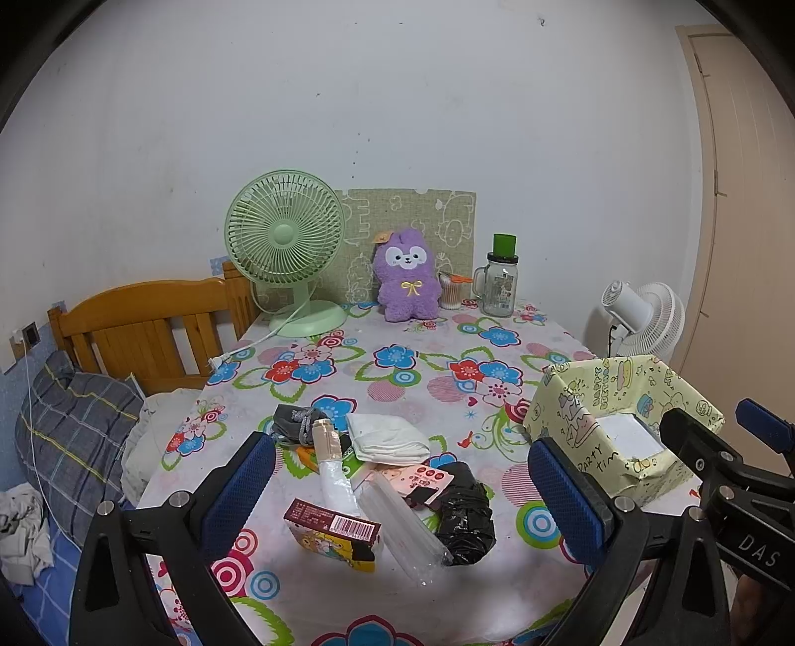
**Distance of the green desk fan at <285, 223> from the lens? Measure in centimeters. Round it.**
45 centimeters

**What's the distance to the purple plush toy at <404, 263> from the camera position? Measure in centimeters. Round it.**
64 centimeters

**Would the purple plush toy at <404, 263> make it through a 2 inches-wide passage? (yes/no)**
no

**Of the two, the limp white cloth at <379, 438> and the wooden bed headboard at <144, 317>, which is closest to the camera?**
the limp white cloth

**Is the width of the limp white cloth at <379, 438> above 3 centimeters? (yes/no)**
yes

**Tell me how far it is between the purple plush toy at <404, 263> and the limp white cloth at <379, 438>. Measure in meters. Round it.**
0.45 meters

